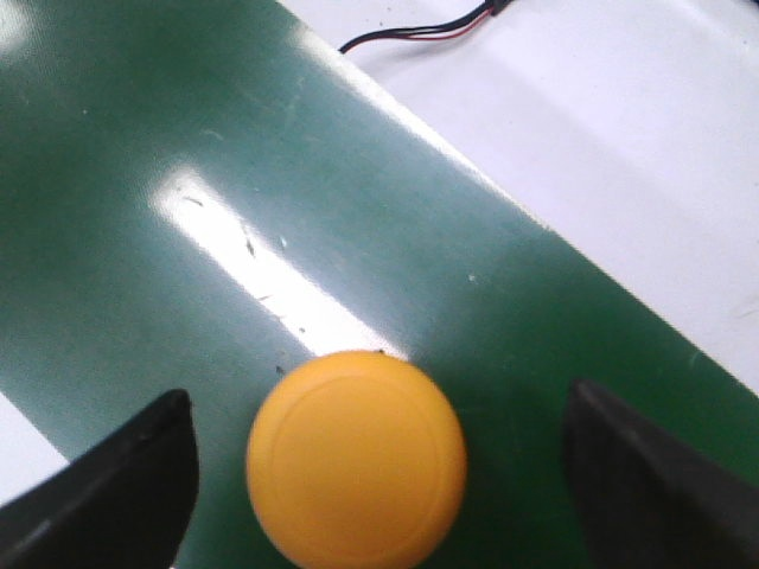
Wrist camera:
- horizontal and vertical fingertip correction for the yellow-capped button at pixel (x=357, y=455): left 0.3 inches / down 0.3 inches
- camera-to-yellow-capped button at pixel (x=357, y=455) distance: 4.7 inches
